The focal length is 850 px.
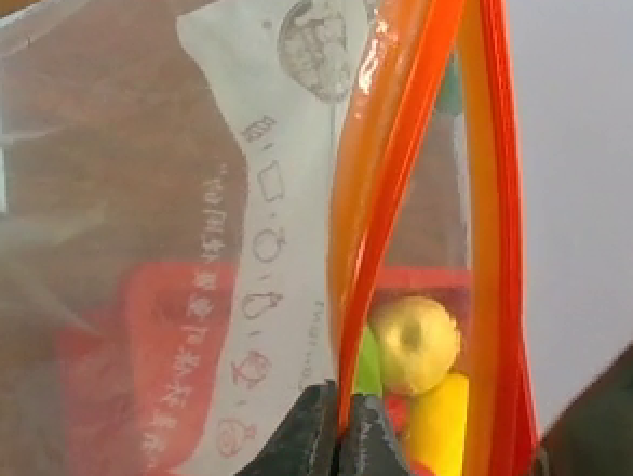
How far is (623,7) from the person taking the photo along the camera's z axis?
830mm

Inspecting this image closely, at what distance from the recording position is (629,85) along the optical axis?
81.8 cm

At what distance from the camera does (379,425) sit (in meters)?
0.123

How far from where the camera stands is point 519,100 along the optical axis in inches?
34.98

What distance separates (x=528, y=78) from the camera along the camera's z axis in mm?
885

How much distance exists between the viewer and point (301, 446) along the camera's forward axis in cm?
11.4

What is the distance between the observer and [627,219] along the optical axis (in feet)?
2.646

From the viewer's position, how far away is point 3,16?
0.447 m

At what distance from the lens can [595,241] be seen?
0.824 m
